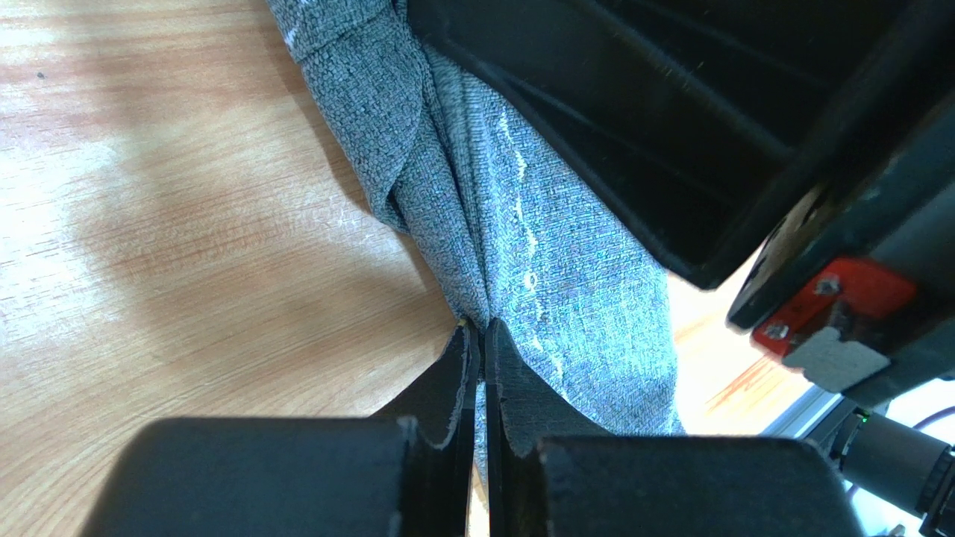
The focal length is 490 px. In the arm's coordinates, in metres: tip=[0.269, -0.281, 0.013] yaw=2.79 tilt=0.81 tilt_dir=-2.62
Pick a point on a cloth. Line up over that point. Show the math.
Cloth: pixel (539, 263)
Going straight down, the gripper lands at: (468, 327)
Gap right in the image ≈ 0.017 m
Gap up in the image ≈ 0.022 m
Image right, in the arm's axes = (cos(yaw), sin(yaw)) = (cos(2.79), sin(2.79)) = (-0.939, 0.344)
Image up, in the arm's axes = (-sin(yaw), cos(yaw)) = (-0.344, -0.939)
Move = gap right × image right + gap up × image up = 0.017 × (-0.939, 0.344) + 0.022 × (-0.344, -0.939) = (-0.024, -0.015) m
New position = tip + move = (0.269, -0.281) + (-0.024, -0.015) = (0.245, -0.296) m
Length of the move = √((-0.024)² + (-0.015)²) = 0.028 m
Lined up to begin with (within 0.02 m)? 0.028 ≥ 0.02, so no
